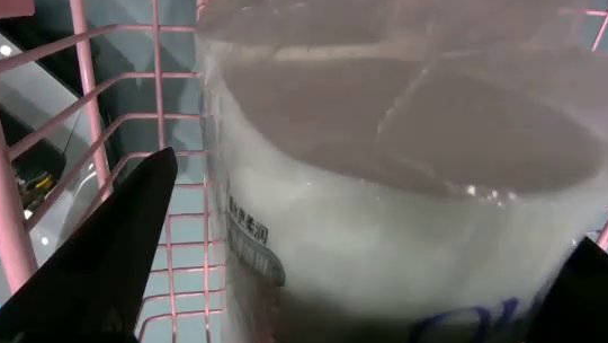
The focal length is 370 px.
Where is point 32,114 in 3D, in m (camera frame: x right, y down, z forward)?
(-0.397, -0.083, 0.522)

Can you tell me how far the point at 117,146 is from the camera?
68.2cm

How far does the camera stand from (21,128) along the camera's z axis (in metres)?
0.53

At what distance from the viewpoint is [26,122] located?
1.727ft

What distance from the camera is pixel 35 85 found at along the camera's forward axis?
19.93 inches

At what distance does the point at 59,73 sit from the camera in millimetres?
525

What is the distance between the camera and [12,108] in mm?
516

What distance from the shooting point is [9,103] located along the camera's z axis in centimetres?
51.1

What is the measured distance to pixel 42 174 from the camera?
22.96 inches

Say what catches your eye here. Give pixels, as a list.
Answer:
- tissue pack (402, 230)
